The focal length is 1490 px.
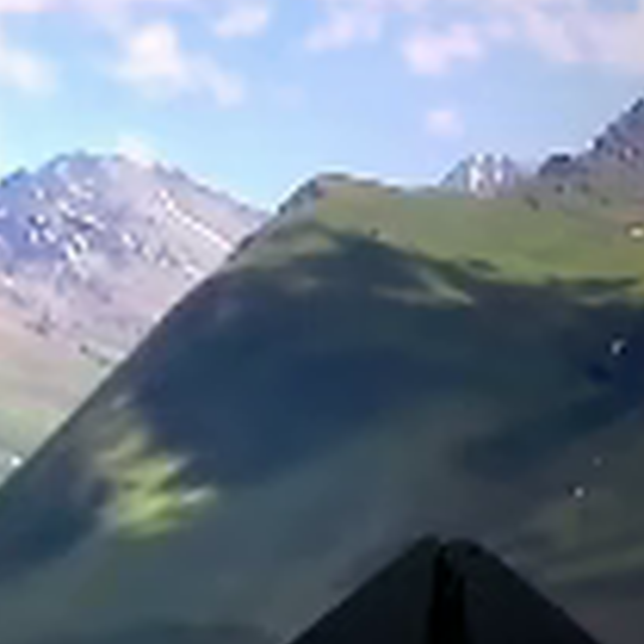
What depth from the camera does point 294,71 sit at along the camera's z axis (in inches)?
20.05

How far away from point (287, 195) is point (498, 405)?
0.336 ft

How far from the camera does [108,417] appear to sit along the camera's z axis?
47.0 centimetres

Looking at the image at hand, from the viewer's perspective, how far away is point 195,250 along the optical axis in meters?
0.487

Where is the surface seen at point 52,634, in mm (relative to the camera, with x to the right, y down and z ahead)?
(-81, 95, 456)

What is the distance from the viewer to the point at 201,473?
477 mm

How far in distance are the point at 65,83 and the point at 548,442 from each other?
7.99 inches

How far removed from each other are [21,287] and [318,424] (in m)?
0.104

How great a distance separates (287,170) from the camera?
50.2 centimetres

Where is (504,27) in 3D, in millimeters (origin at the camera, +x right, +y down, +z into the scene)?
(66, -106, 535)

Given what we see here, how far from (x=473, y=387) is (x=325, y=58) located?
0.124 m

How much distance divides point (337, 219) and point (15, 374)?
0.395ft

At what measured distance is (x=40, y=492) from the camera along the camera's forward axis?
18.13 inches

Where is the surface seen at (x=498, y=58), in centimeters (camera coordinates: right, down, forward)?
(6.3, -9.5, 53.3)

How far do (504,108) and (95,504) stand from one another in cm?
20.1

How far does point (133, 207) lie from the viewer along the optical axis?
1.584ft

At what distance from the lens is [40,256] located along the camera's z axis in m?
0.470

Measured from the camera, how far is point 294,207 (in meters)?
0.501
